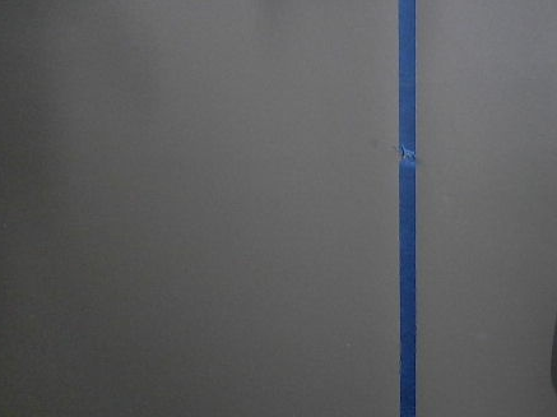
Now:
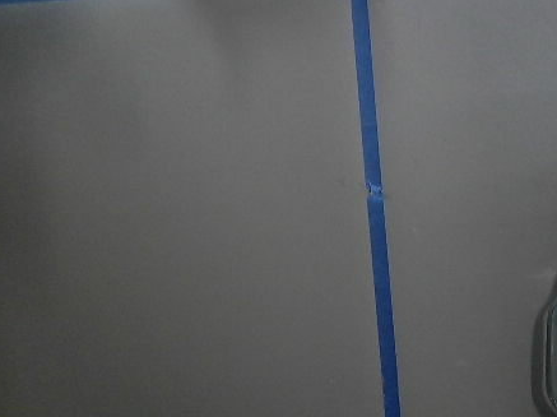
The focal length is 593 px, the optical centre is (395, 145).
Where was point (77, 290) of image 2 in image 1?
[93, 234]
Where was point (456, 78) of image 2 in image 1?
[503, 43]
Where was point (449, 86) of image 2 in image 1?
[494, 51]
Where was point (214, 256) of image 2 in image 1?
[237, 211]
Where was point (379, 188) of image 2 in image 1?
[412, 152]
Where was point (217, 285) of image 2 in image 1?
[238, 239]
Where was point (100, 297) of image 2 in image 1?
[116, 244]
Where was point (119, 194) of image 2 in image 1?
[141, 139]
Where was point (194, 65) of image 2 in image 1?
[228, 9]
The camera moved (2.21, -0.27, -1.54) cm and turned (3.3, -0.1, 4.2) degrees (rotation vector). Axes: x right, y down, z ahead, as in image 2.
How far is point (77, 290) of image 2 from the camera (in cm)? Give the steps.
Match in image 1: (93, 234)
Lens distortion: small
Without the rotation = (93, 234) rotated by (-3.3, 0.1, -4.2) degrees = (100, 291)
Parallax in x = 100 − 77 = 23 px
Pixels from centre = 100 − 395 = -295 px
Depth = (focal length × move right − pixels from centre × move ahead) ÷ parallax = (593 × 2.21 − (-295) × (-1.54)) ÷ 23 = (1310.53 − 454.3) ÷ 23 = 856.23 ÷ 23 = 37.2 cm
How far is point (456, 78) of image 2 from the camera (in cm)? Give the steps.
Match in image 1: (503, 43)
Lens distortion: small
Without the rotation = (503, 43) rotated by (-3.3, 0.1, -4.2) degrees = (497, 70)
Parallax in x = 497 − 456 = 41 px
Pixels from centre = 497 − 395 = 102 px
Depth = (focal length × move right − pixels from centre × move ahead) ÷ parallax = (593 × 2.21 − 102 × (-1.54)) ÷ 41 = (1310.53 − (-157.08)) ÷ 41 = 1467.61 ÷ 41 = 35.8 cm
